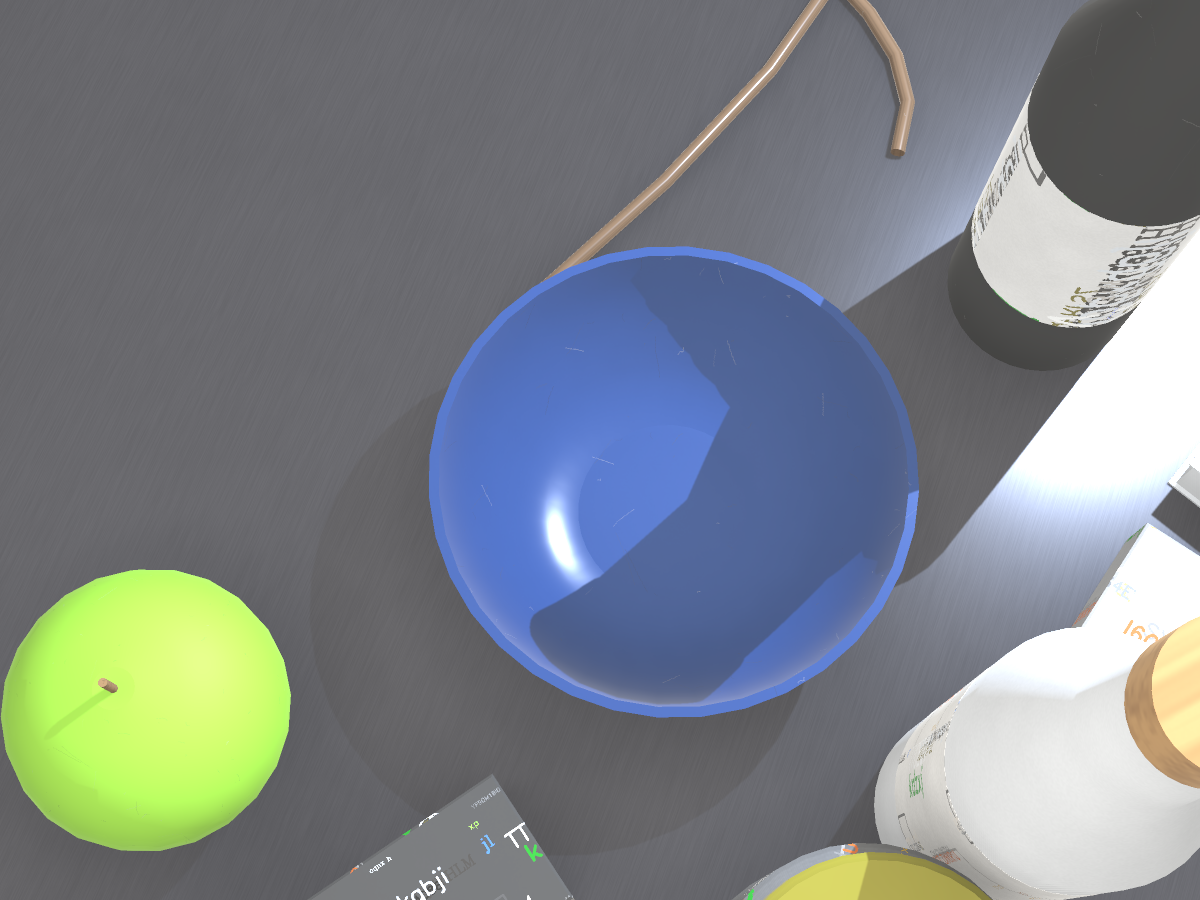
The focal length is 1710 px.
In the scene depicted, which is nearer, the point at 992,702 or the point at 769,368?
the point at 992,702

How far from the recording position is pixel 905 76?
1.939 feet

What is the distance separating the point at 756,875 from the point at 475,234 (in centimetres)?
22.9

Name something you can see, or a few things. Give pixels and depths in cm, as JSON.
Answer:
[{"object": "bowl", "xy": [673, 482], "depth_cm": 55.0}]

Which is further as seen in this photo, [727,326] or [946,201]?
[946,201]

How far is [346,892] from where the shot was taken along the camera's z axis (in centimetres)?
48.4

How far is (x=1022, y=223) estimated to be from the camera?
48.7 centimetres

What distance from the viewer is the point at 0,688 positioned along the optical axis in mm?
536

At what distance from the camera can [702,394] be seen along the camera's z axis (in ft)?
1.82

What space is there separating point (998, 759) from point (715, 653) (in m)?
0.15

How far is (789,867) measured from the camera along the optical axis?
430mm

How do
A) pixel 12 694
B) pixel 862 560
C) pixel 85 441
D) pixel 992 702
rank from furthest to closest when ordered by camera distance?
pixel 85 441 > pixel 862 560 > pixel 12 694 > pixel 992 702

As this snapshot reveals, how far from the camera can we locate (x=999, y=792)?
14.93 inches

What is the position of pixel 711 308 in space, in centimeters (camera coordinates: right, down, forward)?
(3.5, -4.5, 54.2)

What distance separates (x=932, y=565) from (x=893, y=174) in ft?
0.45

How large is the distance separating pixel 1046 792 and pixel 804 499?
0.625 ft

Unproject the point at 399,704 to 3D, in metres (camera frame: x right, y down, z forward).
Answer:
(-0.063, 0.079, 0.534)

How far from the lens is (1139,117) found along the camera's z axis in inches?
16.49
